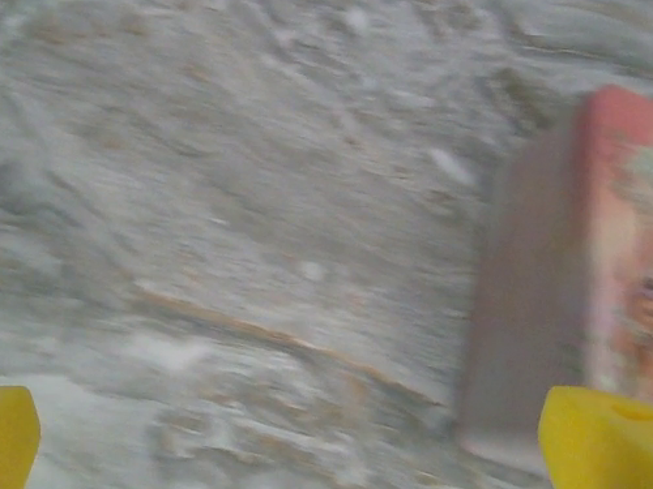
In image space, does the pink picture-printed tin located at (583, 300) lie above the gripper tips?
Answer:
yes
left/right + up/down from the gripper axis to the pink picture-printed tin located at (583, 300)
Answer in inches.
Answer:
right: 4.7 inches, down: 1.7 inches
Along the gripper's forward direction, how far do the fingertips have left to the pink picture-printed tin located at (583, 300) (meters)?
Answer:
0.099 meters
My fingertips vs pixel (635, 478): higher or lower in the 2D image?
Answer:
higher
